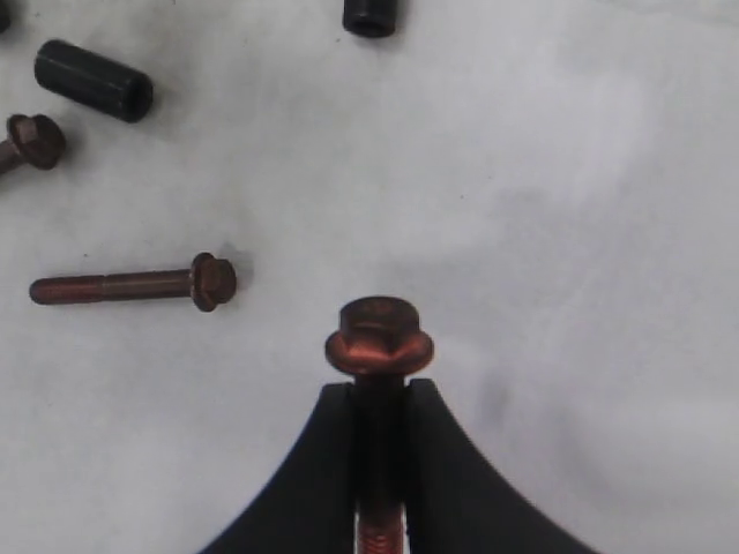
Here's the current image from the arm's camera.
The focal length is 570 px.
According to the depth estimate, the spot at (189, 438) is 20.2cm from the camera.
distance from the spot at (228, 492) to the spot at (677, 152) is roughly 19.0cm
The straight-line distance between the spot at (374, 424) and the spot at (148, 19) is 16.3cm.
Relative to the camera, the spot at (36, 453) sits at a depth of 20.8cm.
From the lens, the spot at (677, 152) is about 18.2cm away.
